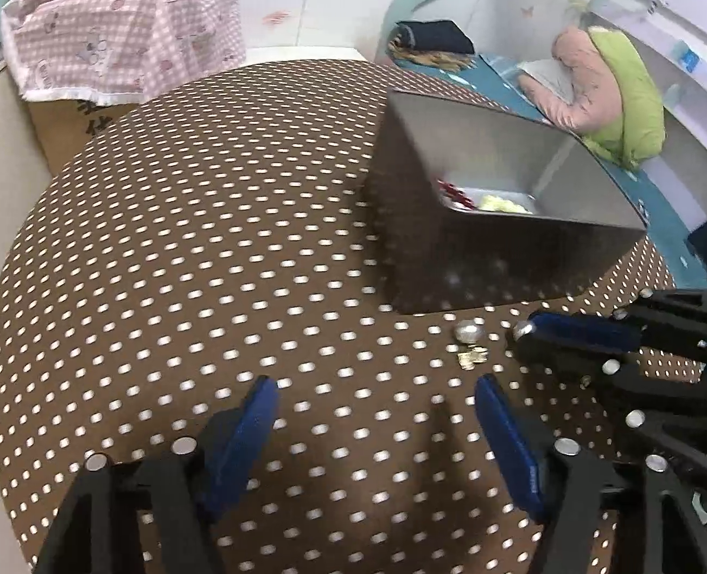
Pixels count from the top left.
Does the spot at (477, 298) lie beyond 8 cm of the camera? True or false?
True
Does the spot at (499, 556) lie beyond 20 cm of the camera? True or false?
False
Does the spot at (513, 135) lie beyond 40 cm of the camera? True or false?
False
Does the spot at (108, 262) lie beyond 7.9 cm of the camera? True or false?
True
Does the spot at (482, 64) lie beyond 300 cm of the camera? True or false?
False
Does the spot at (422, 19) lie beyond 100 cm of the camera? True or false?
True
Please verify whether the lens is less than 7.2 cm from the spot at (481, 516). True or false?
False
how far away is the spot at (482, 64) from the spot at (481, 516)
About 187.9 cm apart.
